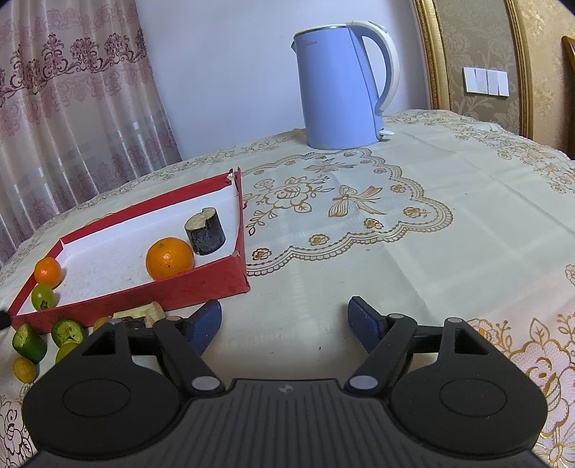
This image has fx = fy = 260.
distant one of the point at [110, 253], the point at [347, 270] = The point at [110, 253].
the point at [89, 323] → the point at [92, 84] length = 117 cm.
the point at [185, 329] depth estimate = 10 cm.
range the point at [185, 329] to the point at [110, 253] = 27 cm.
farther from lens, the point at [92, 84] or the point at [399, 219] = The point at [92, 84].
